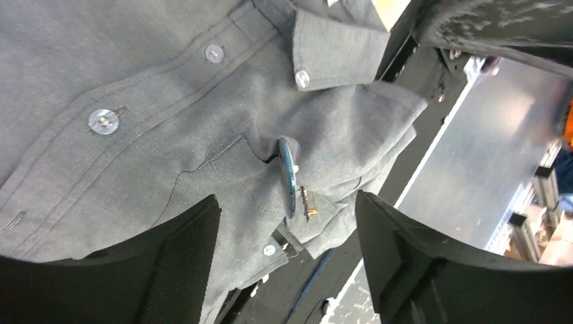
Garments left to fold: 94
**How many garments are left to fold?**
94 garments

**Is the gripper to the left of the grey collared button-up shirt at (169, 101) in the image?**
No.

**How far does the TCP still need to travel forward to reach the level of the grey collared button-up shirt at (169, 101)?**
Moving straight along its axis, the tool tip reaches the level of the grey collared button-up shirt at (169, 101) after 5.4 centimeters.

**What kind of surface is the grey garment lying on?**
It is lying on a dark surface.

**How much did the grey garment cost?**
Can't tell from the photo.

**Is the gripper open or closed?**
The gripper is open, with a gap between its two black fingers.

